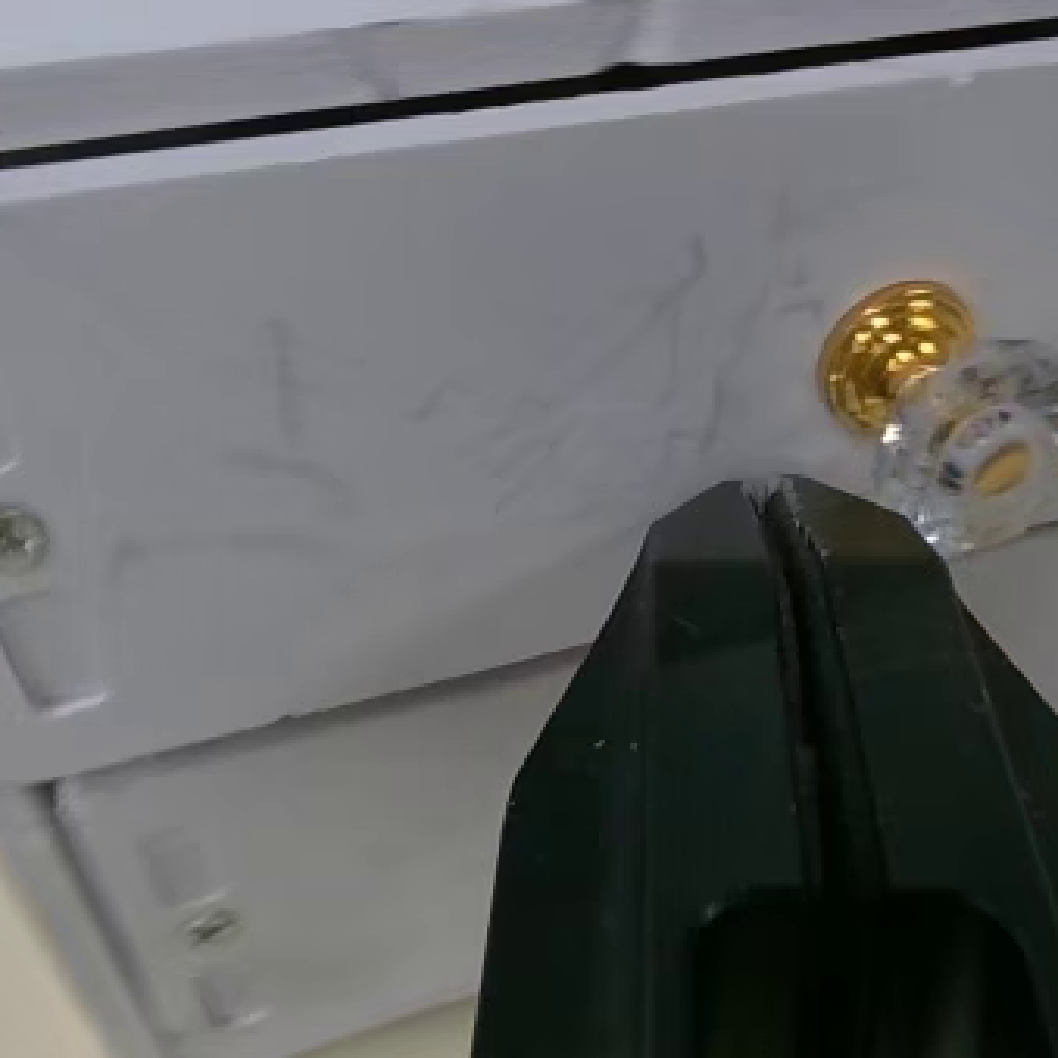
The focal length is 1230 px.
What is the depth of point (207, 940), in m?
0.12
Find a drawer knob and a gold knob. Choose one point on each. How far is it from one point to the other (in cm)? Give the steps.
Drawer knob: pixel (978, 426), depth ~ 9.4 cm
Gold knob: pixel (915, 326), depth ~ 9.2 cm
Offset in the image plane ~ 0.9 cm
Depth offset = 9.4 - 9.2 = 0.2 cm
Total distance = sqrt(offset in the image plane**2 + depth offset**2) = sqrt(0.9**2 + 0.2**2) = 0.9 cm
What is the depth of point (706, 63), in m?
0.08
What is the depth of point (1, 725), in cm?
9.0
